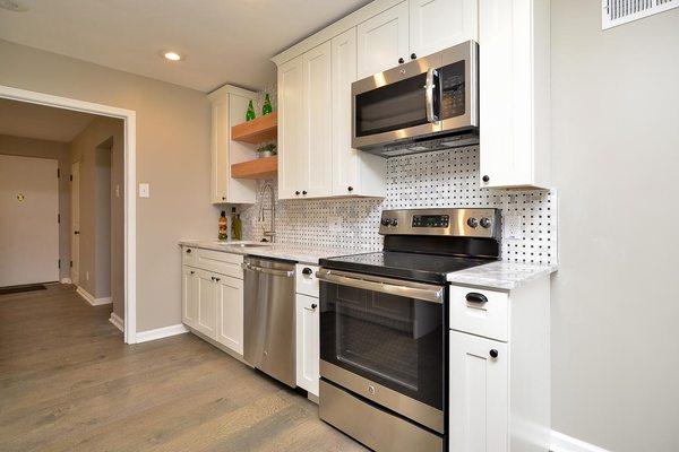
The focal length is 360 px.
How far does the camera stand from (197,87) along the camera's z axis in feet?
11.8

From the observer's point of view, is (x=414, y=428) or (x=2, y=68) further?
(x=2, y=68)

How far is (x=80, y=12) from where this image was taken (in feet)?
7.54

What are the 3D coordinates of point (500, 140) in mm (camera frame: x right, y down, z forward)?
(729, -386, 1612)

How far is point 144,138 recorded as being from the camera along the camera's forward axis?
3.33 metres

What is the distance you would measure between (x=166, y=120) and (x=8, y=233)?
13.9ft

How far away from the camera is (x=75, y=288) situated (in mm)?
5613

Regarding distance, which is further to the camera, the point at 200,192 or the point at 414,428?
the point at 200,192

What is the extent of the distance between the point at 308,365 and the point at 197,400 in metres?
0.75

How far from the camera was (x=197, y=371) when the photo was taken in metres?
2.65

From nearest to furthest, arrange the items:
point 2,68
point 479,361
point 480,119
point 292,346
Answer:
point 479,361
point 480,119
point 292,346
point 2,68

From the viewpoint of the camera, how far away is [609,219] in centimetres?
160

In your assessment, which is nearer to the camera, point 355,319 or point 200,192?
point 355,319

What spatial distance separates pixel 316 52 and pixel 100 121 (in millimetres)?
3350

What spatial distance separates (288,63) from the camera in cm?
273

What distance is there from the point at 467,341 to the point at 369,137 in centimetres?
124

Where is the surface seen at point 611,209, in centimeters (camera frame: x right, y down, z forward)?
(122, -7, 159)

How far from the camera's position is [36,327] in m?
3.70

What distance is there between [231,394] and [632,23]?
113 inches

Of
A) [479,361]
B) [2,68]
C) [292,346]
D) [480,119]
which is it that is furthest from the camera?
[2,68]

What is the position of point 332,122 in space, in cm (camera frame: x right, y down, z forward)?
(-5, -69, 238)

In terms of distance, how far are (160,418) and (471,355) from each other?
1763 millimetres

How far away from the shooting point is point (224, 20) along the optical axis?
7.79 ft
